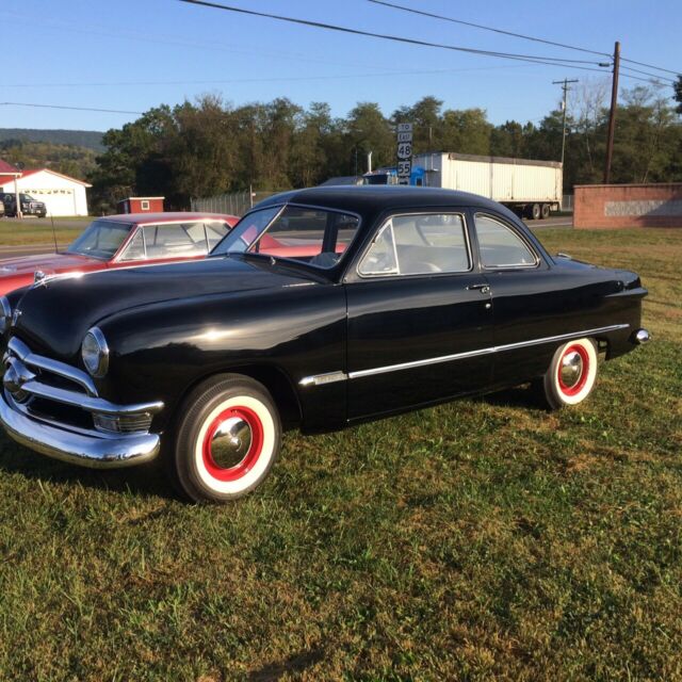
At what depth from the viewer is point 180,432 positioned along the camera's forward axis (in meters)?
3.16

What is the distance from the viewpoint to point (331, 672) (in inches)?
87.0

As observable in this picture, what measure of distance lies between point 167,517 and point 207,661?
1075 millimetres

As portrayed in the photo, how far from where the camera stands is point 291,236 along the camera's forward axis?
16.1 ft

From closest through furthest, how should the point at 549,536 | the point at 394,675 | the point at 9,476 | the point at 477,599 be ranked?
the point at 394,675 < the point at 477,599 < the point at 549,536 < the point at 9,476

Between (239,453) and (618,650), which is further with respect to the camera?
(239,453)

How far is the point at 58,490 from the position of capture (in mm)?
3529

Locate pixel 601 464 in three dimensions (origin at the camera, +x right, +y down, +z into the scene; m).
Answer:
(1.56, 0.74, 3.94)

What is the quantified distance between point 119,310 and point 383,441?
1882mm

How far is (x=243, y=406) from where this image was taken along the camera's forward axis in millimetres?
3369

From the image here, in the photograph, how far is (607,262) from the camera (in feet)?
47.5

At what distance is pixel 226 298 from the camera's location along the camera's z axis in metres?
3.38

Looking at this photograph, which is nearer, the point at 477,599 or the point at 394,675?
the point at 394,675

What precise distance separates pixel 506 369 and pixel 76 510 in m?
2.77

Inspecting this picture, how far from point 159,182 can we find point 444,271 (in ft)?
186

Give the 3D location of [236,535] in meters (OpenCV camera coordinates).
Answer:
(-0.49, 0.91, 3.07)

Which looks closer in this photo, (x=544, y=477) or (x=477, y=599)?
(x=477, y=599)

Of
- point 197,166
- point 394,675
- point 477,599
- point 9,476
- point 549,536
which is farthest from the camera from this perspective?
point 197,166

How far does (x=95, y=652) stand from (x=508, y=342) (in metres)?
3.05

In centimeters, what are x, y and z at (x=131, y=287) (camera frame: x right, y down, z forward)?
(-113, -29, 353)

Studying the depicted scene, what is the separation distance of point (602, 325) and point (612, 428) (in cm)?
84

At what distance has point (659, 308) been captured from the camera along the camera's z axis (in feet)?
31.5

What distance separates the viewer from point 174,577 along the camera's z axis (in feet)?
9.08
